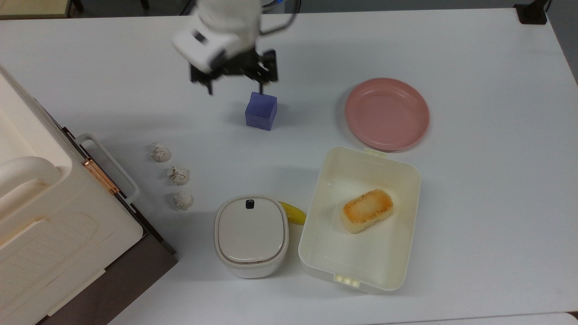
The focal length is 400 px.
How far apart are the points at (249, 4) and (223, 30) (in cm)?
5.1
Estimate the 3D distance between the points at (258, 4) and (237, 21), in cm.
4.2
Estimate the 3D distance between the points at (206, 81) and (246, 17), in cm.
19.9
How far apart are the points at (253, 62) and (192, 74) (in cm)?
10.9
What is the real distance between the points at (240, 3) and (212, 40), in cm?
7.1
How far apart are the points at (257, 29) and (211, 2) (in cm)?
9.2
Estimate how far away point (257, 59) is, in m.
0.670
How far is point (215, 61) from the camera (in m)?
0.567
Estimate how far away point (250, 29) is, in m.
0.560
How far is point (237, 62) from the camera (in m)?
0.623
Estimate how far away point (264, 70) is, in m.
0.723
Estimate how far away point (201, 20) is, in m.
0.553
